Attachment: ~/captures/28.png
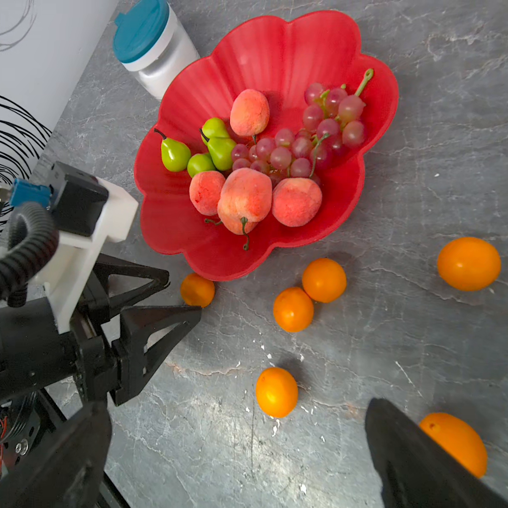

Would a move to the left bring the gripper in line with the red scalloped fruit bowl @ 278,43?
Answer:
no
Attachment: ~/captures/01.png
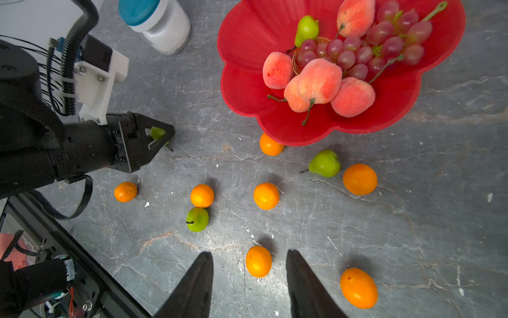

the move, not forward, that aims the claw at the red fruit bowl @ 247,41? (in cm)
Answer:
right 0.3; up 11.3
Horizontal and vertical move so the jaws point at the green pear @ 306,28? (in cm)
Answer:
right 7.9; up 12.4
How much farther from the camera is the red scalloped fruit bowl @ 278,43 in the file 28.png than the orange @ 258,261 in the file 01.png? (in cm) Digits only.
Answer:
7.9
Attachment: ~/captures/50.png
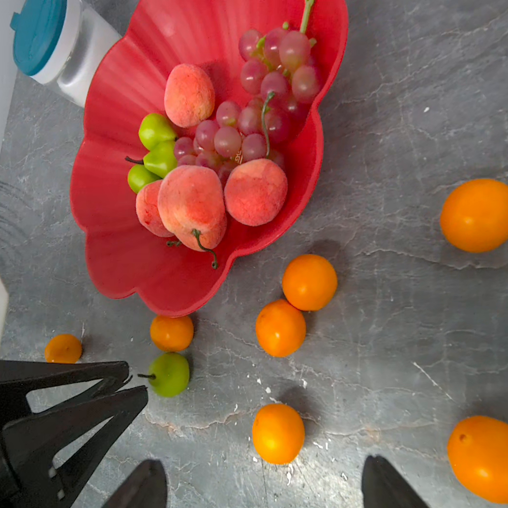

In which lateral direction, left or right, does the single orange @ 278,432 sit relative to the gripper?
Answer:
right
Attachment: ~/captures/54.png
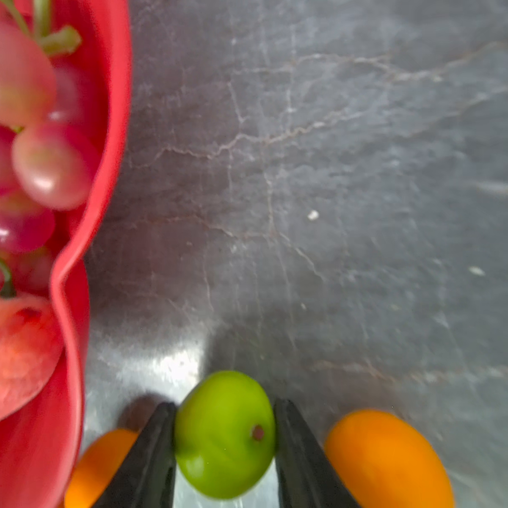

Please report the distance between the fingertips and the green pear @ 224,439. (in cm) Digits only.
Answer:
1.9
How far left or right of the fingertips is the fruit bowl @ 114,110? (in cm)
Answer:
left 1.8
